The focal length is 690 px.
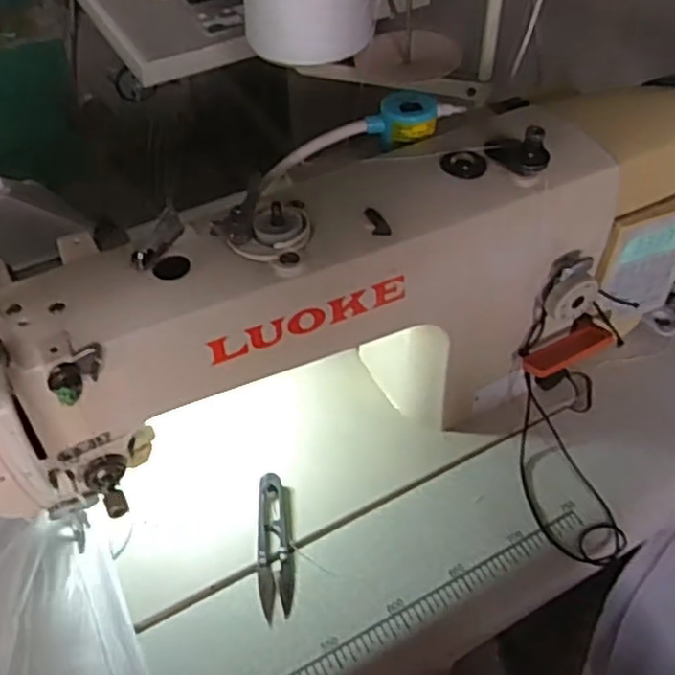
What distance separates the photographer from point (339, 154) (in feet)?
1.696

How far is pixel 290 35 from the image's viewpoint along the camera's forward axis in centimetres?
80.1

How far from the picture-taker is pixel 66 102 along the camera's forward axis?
2.543 meters

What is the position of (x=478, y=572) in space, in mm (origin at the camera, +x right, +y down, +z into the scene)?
(100, 165, 508)

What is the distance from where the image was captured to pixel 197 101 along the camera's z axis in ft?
7.179

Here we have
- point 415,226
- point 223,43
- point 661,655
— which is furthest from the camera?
point 223,43

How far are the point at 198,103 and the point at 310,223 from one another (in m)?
1.955

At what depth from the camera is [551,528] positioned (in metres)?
0.530

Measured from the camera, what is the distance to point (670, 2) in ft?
3.494

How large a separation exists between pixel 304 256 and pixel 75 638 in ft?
0.970

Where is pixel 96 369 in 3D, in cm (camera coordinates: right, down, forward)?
(-12.4, 1.5, 35.7)

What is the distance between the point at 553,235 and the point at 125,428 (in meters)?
0.309

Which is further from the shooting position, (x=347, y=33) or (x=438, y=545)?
(x=347, y=33)

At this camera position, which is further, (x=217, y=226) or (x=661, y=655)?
(x=661, y=655)

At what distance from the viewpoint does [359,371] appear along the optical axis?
24.82 inches

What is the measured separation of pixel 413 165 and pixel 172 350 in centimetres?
19.6

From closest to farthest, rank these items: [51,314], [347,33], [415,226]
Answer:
1. [51,314]
2. [415,226]
3. [347,33]

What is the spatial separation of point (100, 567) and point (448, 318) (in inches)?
11.98

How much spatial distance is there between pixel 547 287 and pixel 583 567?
0.205 meters

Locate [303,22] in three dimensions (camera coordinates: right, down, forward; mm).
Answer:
(-40, -365, 777)

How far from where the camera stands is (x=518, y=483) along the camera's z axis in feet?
1.816

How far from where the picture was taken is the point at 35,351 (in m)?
0.351

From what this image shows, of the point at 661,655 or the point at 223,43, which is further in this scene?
the point at 223,43
